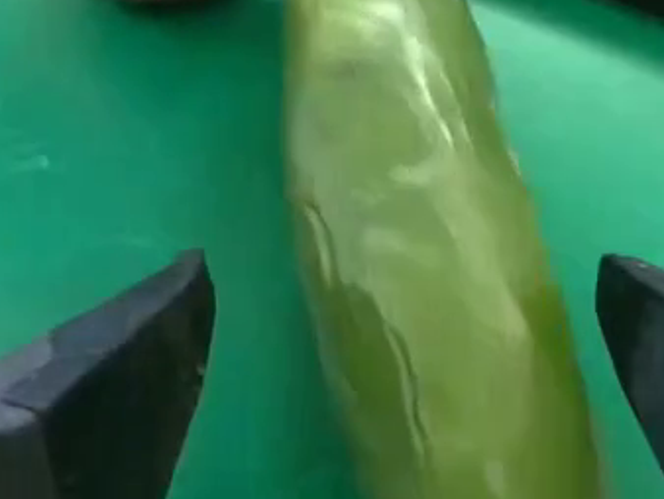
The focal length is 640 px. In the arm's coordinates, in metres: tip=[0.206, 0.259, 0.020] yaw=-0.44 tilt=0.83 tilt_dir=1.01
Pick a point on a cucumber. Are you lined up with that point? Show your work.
Cucumber: at (417, 203)
Going straight down, the gripper lands at: (410, 280)
Gap right in the image ≈ 0.001 m
Gap up in the image ≈ 0.010 m
Image right, in the arm's axes = (cos(yaw), sin(yaw)) = (cos(-0.44), sin(-0.44)) = (0.905, -0.426)
Image up, in the arm's axes = (-sin(yaw), cos(yaw)) = (0.426, 0.905)
Move = gap right · image right + gap up · image up = 0.001 · (0.905, -0.426) + 0.010 · (0.426, 0.905) = (0.005, 0.009) m
Target = tip + move = (0.206, 0.259) + (0.005, 0.009) = (0.211, 0.268) m
Length of the move = √(0.005² + 0.009²) = 0.010 m
Lined up (within 0.02 m)? 0.010 < 0.02, so yes
